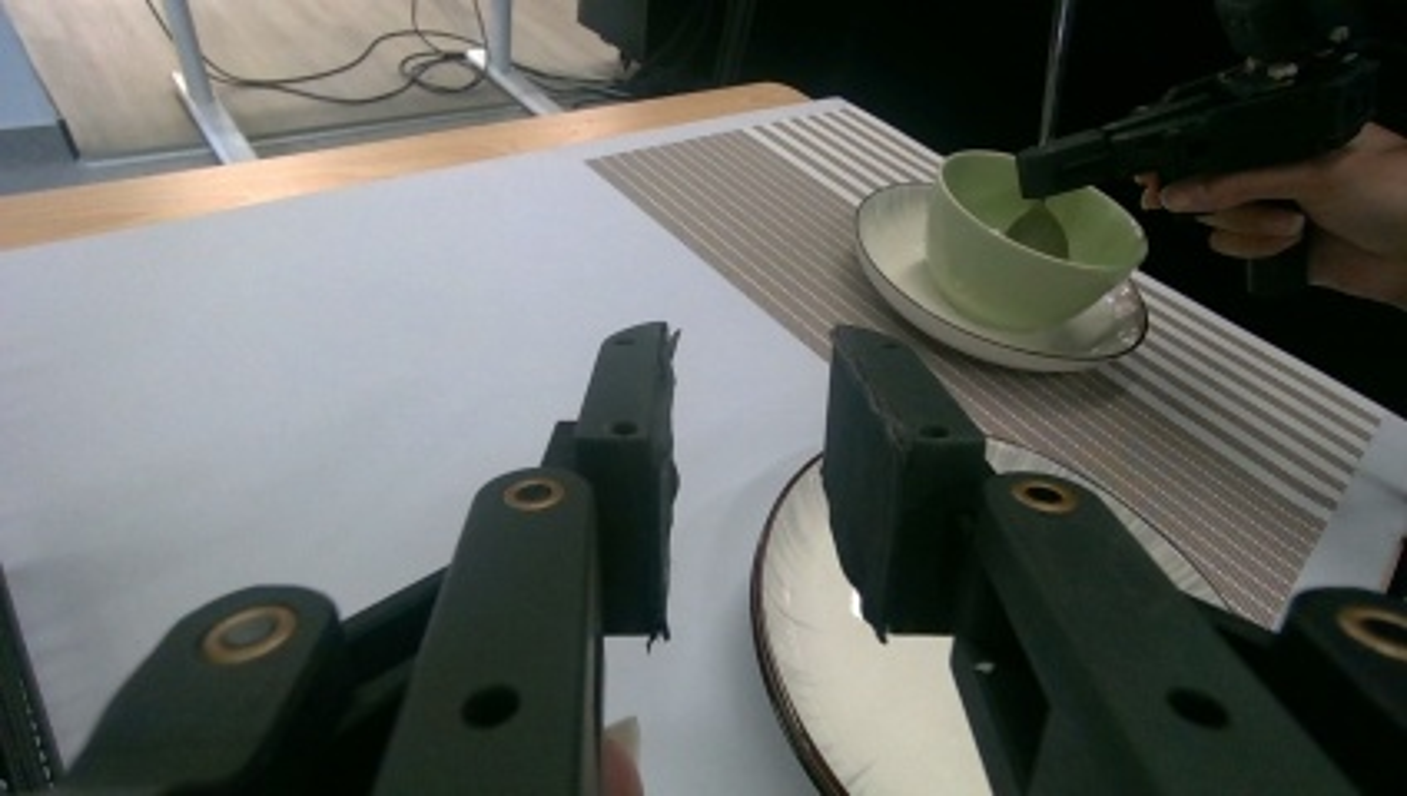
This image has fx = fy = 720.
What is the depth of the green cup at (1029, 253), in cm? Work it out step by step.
Real size ≈ 10.2 cm
Edge pixels: (929, 212), (1113, 287)
Size in the image = sqrt((1113 - 929)^2 + (287 - 212)^2) = 199 px
Depth = focal length * real size / size in the image = 720 * 10.2 / 199 = 36.9 cm
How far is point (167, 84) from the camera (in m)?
1.663
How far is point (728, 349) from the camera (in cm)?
37.3
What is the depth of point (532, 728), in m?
0.049
